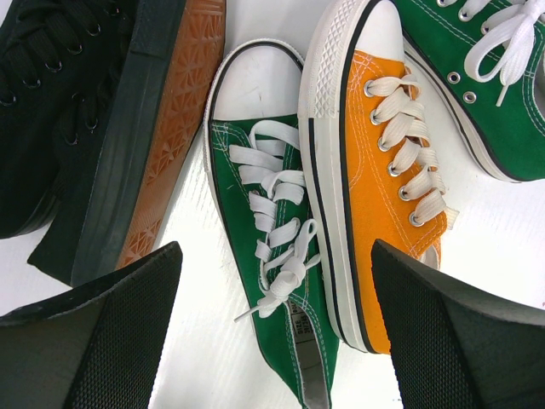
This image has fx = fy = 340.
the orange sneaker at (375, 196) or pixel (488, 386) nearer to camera Pixel (488, 386) is closer.
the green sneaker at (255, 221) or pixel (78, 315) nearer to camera Pixel (78, 315) is closer.
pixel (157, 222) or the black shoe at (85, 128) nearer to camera The black shoe at (85, 128) is closer.
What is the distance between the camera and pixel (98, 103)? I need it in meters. It's roughly 0.206 meters from the lens.
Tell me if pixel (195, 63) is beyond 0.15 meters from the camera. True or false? True.
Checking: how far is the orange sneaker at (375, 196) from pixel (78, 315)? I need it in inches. Close to 6.7 inches.
